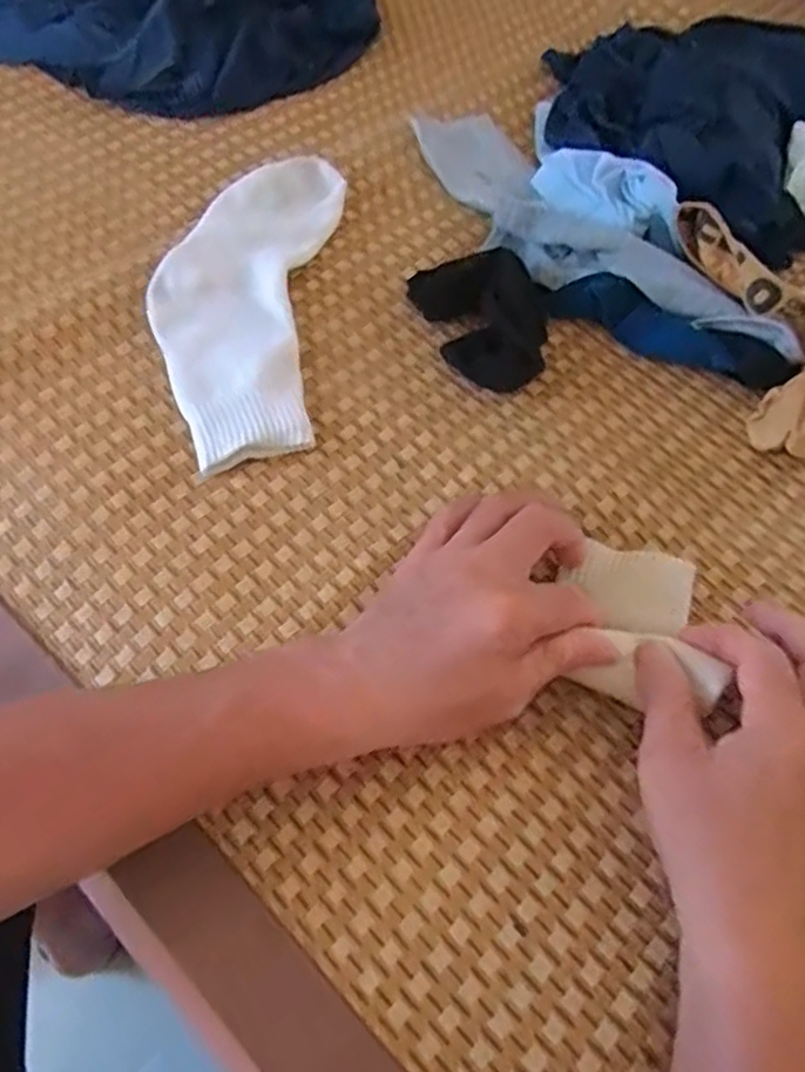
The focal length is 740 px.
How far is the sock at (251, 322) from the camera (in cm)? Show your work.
Edge pixels: (251, 170), (210, 477)
Physical span ≈ 21.2 cm
Span in pixels = √((251 - 210)² + (477 - 170)²) = 310 px
Distance = focal length · physical span / span in pixels = 740 · 21.2 / 310 = 50.6 cm
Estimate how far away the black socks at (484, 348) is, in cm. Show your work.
Edge pixels: (448, 261), (521, 388)
Physical span ≈ 9.8 cm
Span in pixels = √((521 - 448)² + (388 - 261)²) = 146 px
Distance = focal length · physical span / span in pixels = 740 · 9.8 / 146 = 49.7 cm
